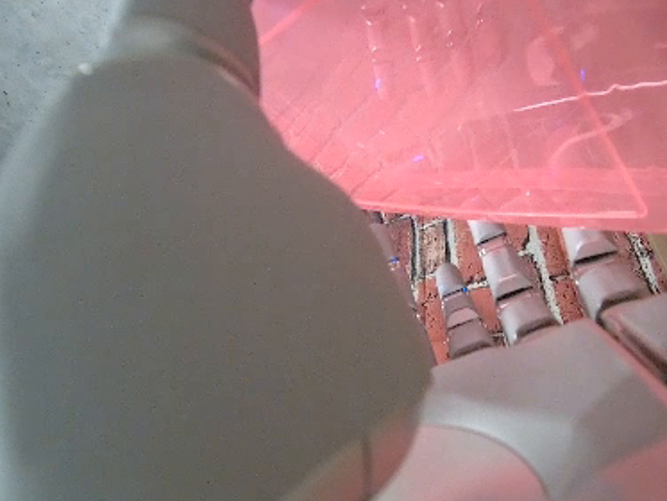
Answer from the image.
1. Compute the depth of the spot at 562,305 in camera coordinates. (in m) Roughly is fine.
0.51 meters
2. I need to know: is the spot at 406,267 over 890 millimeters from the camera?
No
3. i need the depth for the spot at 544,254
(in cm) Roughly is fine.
56 centimeters
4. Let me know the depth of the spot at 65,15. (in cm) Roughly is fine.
90 centimeters
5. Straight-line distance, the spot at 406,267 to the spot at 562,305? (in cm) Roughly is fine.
27 centimeters
